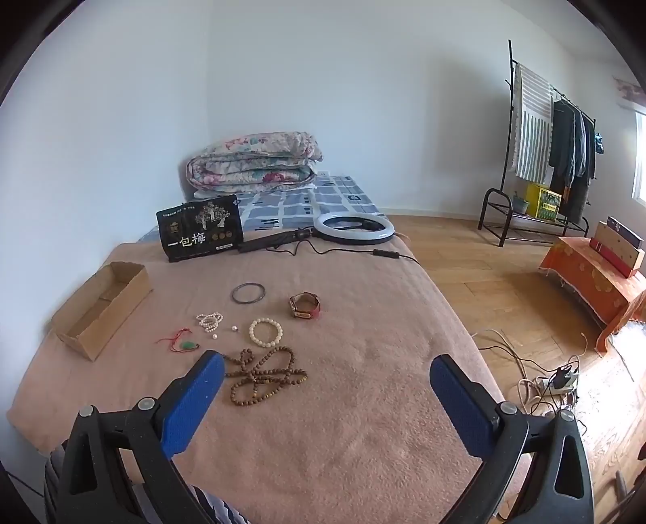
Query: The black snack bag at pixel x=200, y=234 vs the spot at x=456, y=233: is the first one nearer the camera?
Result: yes
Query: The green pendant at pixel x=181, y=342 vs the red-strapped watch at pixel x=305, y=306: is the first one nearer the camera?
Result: yes
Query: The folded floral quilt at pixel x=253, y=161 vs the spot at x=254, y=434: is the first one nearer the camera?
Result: no
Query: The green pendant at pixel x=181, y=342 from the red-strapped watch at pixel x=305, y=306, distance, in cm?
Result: Looks like 23.8 cm.
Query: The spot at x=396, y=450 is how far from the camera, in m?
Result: Close to 0.235 m.
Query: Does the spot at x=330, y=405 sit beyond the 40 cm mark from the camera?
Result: no
